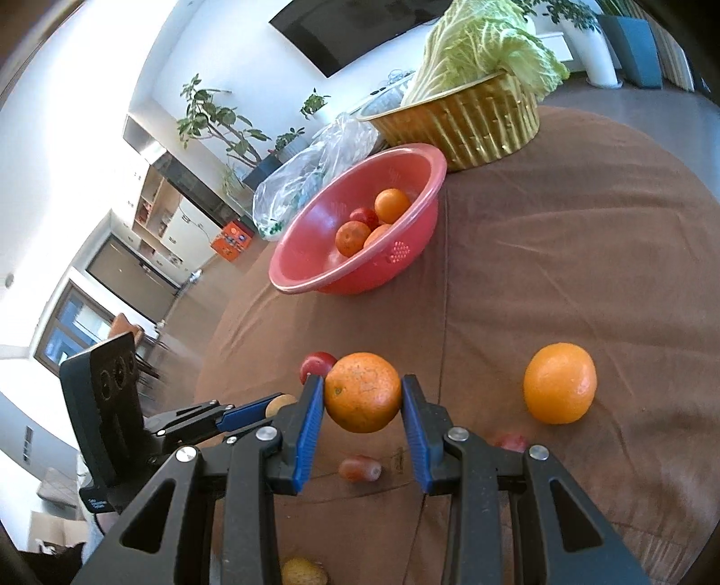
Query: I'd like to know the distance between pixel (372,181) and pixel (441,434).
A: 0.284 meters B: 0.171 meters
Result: A
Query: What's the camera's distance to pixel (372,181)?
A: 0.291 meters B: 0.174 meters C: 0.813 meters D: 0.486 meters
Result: A
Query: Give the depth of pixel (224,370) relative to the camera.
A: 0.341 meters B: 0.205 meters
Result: A
